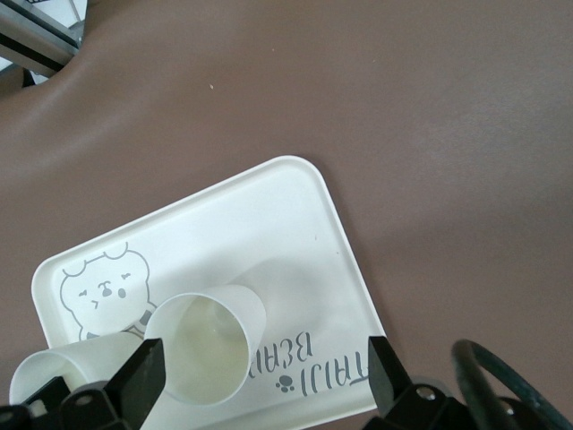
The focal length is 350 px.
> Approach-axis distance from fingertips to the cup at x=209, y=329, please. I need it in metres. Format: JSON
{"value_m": 0.134}
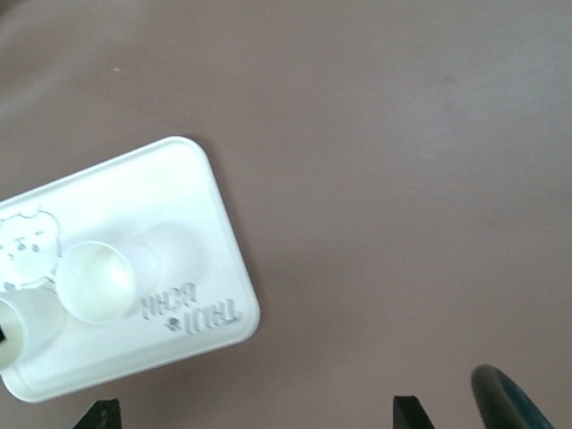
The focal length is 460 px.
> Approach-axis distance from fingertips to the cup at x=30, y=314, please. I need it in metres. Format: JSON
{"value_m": 0.276}
